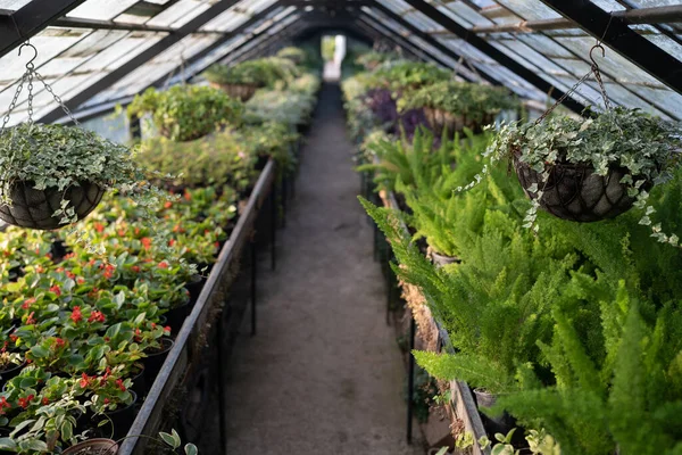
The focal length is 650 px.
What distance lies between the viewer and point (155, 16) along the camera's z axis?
12.2 ft

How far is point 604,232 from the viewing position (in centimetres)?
218

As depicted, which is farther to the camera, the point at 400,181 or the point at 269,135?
the point at 269,135

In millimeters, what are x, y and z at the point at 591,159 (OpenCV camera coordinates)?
(646, -174, 1681)

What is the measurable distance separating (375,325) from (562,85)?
2134mm

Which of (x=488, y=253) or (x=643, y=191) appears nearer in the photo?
(x=643, y=191)

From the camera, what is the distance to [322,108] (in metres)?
17.8

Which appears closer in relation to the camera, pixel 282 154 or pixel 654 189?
pixel 654 189

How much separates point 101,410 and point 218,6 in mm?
2910

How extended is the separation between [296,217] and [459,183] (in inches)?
176

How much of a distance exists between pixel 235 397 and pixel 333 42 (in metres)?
33.5

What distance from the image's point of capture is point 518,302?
6.97 ft

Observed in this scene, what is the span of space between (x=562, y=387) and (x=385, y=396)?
2378mm

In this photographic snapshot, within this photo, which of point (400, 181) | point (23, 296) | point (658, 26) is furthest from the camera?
point (400, 181)

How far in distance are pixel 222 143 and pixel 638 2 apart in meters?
4.04

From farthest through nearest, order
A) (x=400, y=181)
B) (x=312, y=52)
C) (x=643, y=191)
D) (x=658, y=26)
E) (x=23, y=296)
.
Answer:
(x=312, y=52) > (x=400, y=181) > (x=23, y=296) > (x=658, y=26) > (x=643, y=191)

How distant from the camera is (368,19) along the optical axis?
930 cm

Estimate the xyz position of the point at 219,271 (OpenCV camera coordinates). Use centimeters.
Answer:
(-61, 22, 329)

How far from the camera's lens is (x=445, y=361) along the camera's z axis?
67.7 inches

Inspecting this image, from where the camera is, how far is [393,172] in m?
4.42

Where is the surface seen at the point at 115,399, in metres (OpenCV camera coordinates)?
(-0.72, 0.55, 2.08)

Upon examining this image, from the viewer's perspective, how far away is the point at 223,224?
4.09 meters

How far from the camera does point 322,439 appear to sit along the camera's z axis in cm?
345
